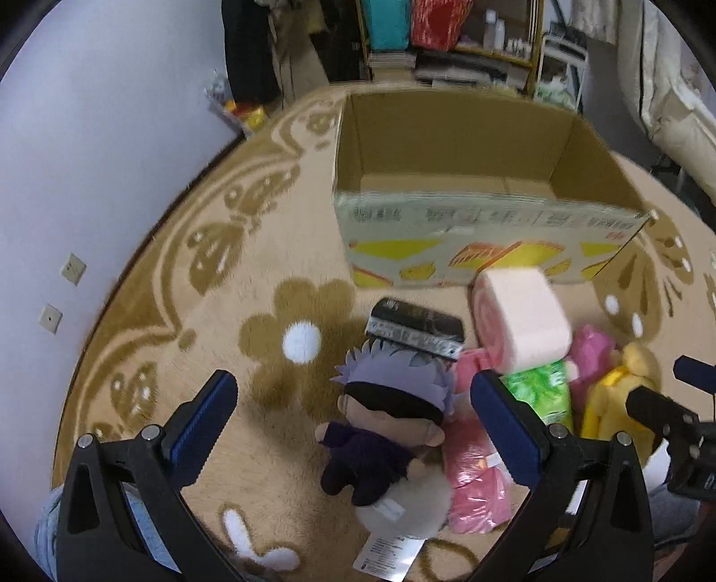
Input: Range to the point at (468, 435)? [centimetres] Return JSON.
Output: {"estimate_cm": 15.5}
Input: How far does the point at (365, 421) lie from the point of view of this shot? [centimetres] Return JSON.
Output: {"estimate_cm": 15.2}
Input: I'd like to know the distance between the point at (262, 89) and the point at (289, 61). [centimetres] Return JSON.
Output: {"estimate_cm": 15.9}
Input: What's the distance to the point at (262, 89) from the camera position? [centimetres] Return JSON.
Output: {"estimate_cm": 82.1}
